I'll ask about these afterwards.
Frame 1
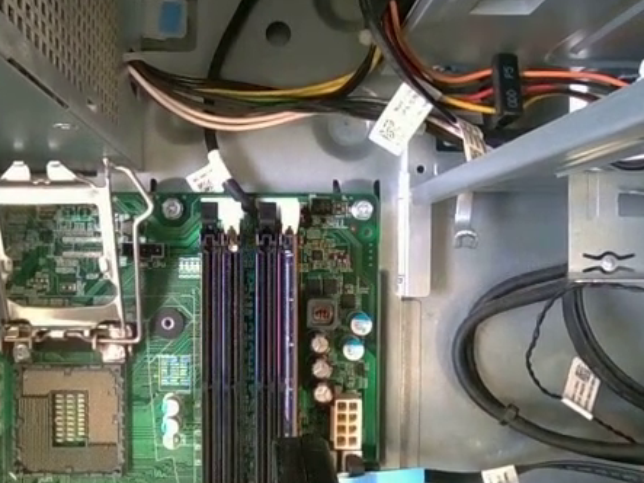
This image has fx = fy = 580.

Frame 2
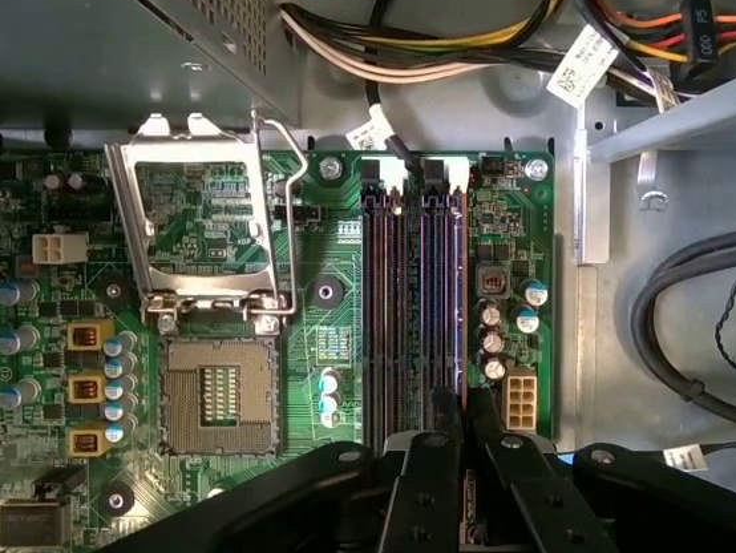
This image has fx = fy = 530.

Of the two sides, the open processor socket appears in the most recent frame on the left.
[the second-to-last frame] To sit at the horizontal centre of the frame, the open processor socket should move right.
